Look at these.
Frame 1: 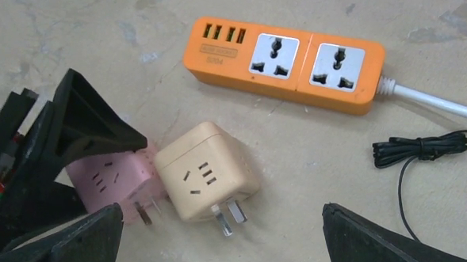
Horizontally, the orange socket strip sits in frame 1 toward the right.
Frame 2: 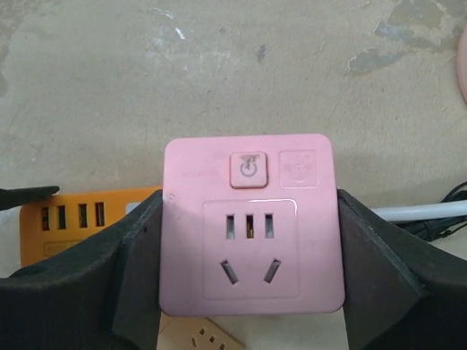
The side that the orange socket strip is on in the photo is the left.
